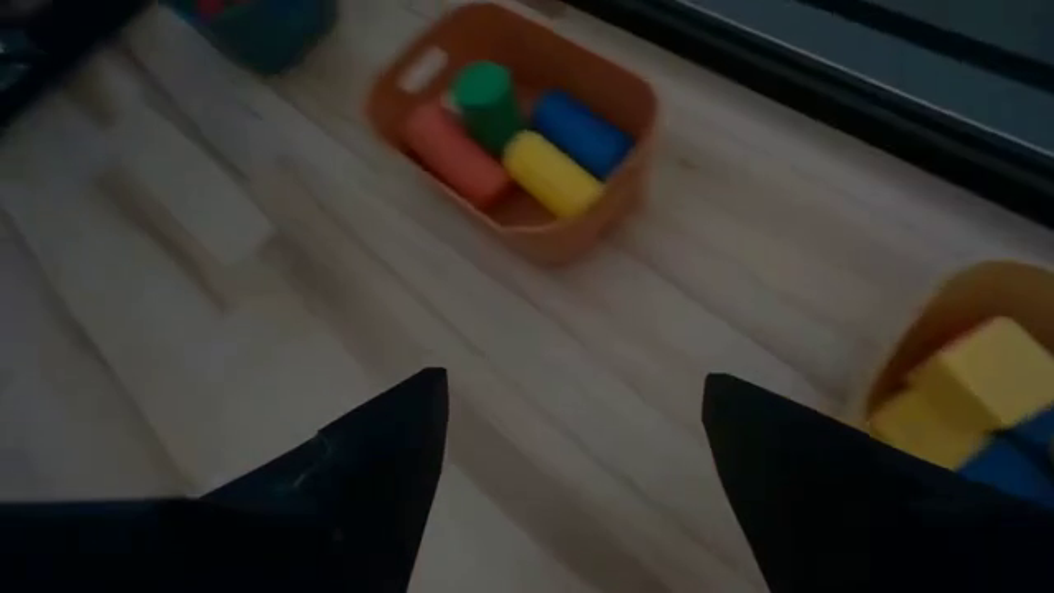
Sliding the yellow block @ column 985, row 379 straight sideways out of the frame, which way is the longer trip, right or left?
[A] left
[B] right
A
Gust hitting the yellow block @ column 985, row 379 on its outward-facing side: would it move left or right in the photo?
[A] left
[B] right
A
